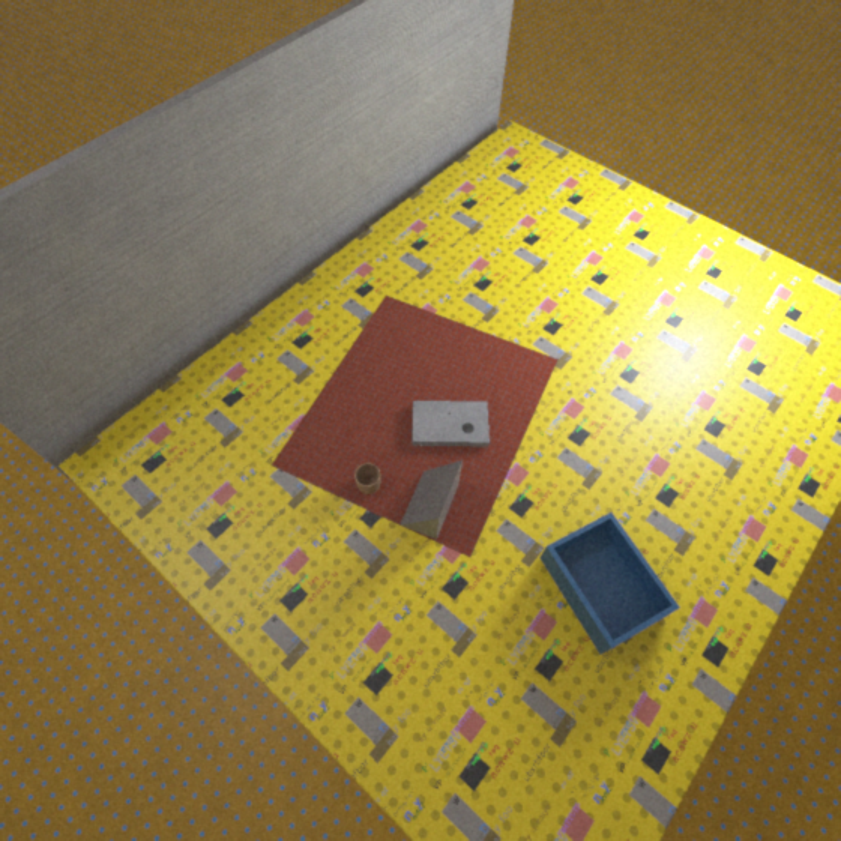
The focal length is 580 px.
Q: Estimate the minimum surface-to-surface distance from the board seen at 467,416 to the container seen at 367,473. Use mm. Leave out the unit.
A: 85
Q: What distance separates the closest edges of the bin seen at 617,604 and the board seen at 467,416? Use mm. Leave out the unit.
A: 212
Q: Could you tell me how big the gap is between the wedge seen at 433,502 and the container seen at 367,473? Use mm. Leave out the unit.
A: 59
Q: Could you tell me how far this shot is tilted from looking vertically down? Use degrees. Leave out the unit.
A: 30
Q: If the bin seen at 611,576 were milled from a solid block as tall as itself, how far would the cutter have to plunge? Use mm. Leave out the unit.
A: 51
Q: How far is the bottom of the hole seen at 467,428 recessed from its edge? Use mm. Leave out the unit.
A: 14
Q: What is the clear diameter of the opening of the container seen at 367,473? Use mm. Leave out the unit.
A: 39
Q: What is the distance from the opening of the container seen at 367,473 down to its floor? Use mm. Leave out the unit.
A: 35
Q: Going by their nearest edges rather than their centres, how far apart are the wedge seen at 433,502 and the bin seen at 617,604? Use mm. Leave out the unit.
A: 165
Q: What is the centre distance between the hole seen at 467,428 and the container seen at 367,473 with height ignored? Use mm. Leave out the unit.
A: 202
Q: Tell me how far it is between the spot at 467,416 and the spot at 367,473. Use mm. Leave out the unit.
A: 209
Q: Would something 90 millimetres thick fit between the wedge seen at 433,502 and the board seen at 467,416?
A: no
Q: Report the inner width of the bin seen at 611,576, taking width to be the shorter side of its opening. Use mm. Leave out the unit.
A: 107
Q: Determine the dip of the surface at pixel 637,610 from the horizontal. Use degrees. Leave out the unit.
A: 0
